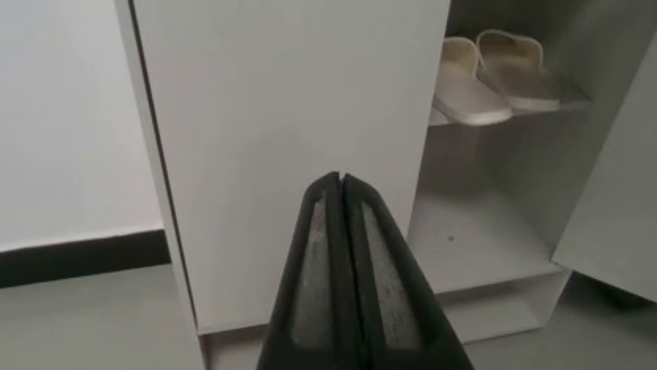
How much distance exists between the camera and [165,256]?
933mm

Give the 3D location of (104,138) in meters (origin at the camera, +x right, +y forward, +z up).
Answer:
(-0.349, 0.782, 0.072)

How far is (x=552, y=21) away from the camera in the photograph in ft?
2.48

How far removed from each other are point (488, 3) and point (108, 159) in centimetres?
64.3

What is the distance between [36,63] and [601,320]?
0.99m

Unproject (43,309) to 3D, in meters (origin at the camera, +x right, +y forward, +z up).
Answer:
(-0.492, 0.845, -0.214)

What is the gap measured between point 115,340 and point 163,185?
45.4 cm

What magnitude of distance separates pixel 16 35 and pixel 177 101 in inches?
15.04

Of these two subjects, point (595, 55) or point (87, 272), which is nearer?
point (595, 55)

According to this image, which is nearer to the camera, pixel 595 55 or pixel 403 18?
pixel 403 18

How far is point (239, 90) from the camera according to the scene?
0.46 metres

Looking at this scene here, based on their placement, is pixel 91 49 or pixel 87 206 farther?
pixel 87 206

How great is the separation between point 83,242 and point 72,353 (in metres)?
0.19

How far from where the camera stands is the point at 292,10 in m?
0.44

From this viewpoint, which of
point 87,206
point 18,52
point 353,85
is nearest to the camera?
point 353,85

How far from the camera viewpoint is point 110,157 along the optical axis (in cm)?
80.2

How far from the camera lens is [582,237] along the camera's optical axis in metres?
0.73

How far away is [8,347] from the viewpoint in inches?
31.02

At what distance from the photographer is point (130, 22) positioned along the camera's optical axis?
1.300 ft

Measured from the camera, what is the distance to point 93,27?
68.8 cm

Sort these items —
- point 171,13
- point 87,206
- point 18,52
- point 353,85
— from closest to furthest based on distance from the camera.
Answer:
1. point 171,13
2. point 353,85
3. point 18,52
4. point 87,206

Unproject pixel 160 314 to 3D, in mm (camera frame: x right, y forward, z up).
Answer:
(-288, 854, -221)

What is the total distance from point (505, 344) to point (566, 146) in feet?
1.10
